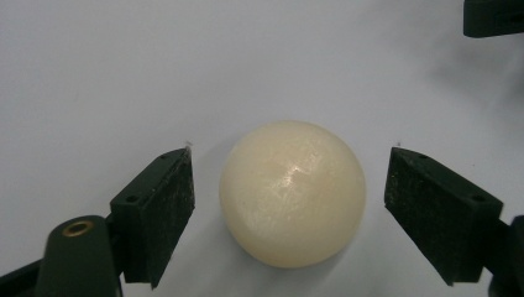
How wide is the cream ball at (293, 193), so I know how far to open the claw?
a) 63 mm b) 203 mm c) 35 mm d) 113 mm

a) 63 mm

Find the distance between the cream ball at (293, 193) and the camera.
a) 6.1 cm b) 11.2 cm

b) 11.2 cm

